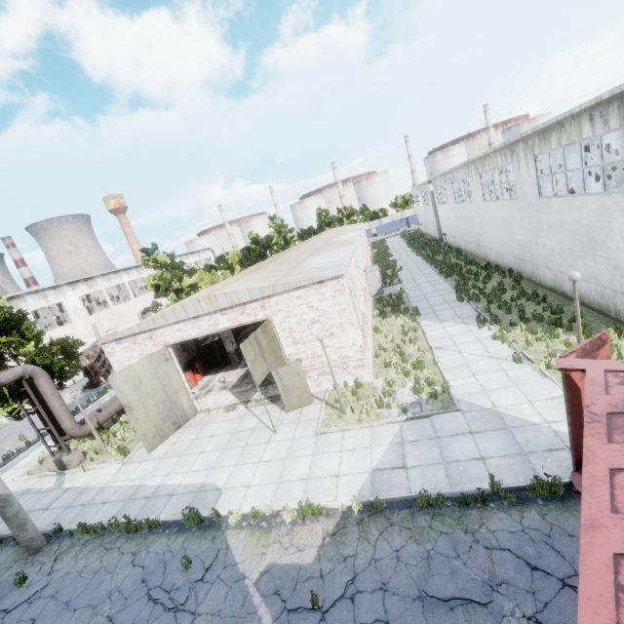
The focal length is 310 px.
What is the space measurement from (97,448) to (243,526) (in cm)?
1090

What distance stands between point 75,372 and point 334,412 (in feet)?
48.2

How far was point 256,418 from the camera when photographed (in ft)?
45.4

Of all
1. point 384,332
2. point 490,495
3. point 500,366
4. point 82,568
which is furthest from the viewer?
point 384,332

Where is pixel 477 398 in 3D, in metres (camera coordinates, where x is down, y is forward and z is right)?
(2.93, 10.60, 5.62)

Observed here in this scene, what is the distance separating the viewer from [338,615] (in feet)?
19.8

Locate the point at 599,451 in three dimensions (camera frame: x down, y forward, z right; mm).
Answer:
(1855, 4137, 3807)

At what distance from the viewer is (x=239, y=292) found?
43.4 ft

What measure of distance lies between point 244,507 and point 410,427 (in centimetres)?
574

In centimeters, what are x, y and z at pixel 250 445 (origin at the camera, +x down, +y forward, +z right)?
(518, 1215, -241)

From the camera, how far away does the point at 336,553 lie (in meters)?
7.11

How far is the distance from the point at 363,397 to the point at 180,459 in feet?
25.7

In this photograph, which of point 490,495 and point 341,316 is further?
point 341,316

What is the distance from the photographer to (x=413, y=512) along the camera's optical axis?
7.51 meters

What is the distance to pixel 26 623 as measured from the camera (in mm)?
7941

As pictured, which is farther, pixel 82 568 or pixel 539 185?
pixel 539 185

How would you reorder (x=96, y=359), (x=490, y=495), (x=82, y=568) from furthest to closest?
(x=96, y=359) → (x=82, y=568) → (x=490, y=495)

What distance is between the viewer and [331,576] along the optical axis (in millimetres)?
6727

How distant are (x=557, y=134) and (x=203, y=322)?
17.1m

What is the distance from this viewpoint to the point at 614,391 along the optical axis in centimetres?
504

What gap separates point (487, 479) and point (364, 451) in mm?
3483

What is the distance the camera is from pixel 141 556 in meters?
8.79
